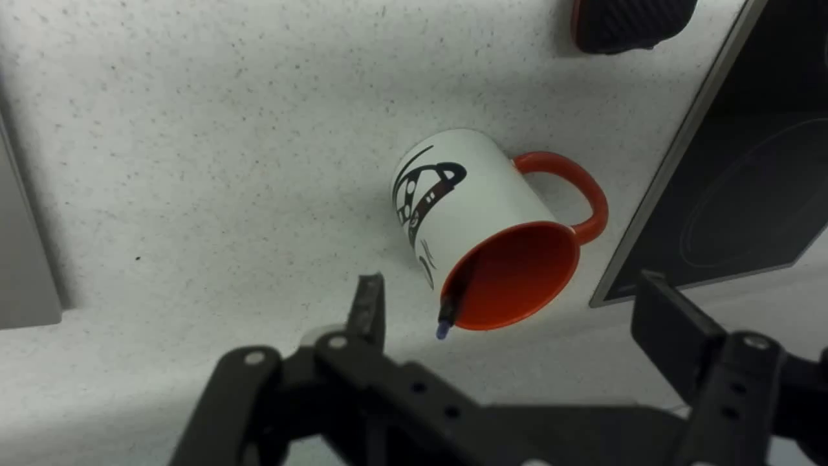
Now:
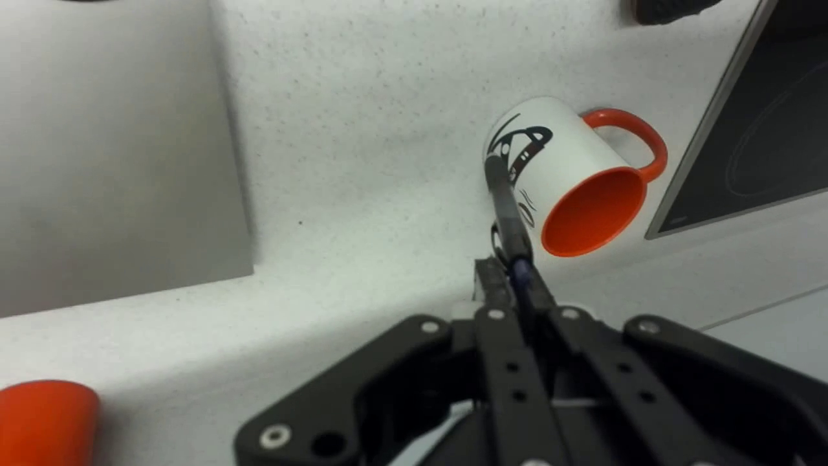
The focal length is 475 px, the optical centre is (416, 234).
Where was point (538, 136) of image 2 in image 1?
[449, 174]
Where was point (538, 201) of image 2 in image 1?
[439, 256]
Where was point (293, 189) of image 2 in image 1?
[123, 215]
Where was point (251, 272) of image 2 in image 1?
[60, 319]
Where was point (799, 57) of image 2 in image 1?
[761, 118]
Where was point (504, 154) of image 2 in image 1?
[409, 193]
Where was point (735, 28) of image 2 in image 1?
[693, 75]
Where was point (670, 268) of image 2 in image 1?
[615, 340]
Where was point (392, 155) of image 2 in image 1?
[265, 181]
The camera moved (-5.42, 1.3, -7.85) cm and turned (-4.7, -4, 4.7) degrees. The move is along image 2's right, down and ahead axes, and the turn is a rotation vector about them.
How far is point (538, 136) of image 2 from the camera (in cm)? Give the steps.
Match in image 1: (449, 174)
Lens distortion: small
Without the rotation = (449, 174) rotated by (4.7, 4, -4.7) degrees = (476, 129)
Shift in x = 476 - 538 = -62 px
Pixels from centre = 476 - 416 = 60 px
Depth = (focal length * move right - pixels from centre * move ahead) / shift = (475 * (-5.42) - 60 * (-7.85)) / (-62) = (-2574.5 - (-471)) / (-62) = -2103.5 / (-62) = 33.9 cm
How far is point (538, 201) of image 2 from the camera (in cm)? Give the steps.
Match in image 1: (439, 256)
Lens distortion: small
Without the rotation = (439, 256) rotated by (4.7, 4, -4.7) degrees = (473, 214)
Shift in x = 473 - 538 = -65 px
Pixels from centre = 473 - 416 = 57 px
Depth = (focal length * move right - pixels from centre * move ahead) / shift = (475 * (-5.42) - 57 * (-7.85)) / (-65) = (-2574.5 - (-447.45)) / (-65) = -2127.05 / (-65) = 32.7 cm
